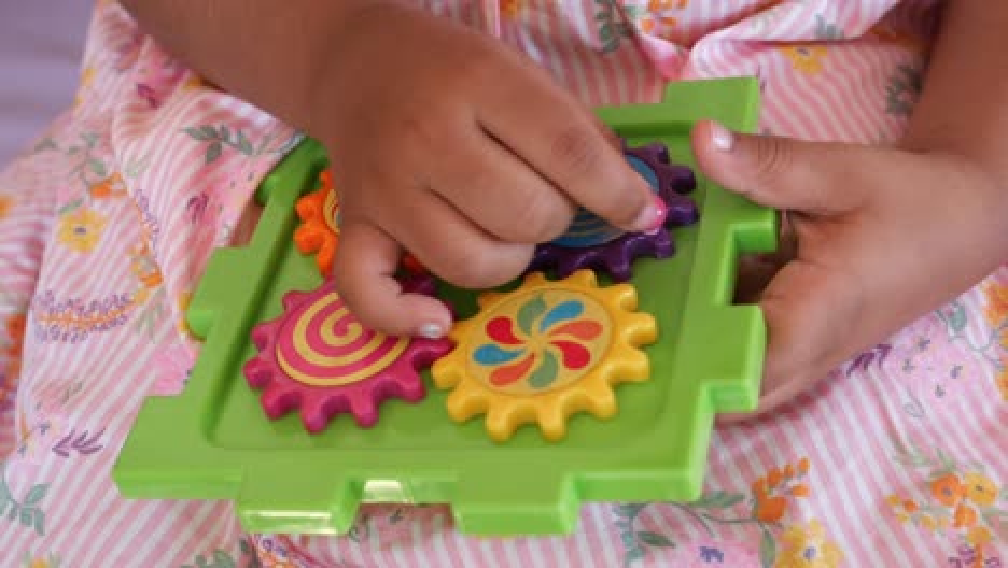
Input: Please compute the straight-line distance between the pink gear near 334,362 and the purple gear near 632,242.
Output: About 3.0 inches
Input: Planning a pinch grasp on the pink gear near 334,362: how wide is it?
Output: About 1.8 inches
Input: Tell me how far into the scene the purple gear near 632,242 sits, measured from the camera.
Output: About 19.7 inches
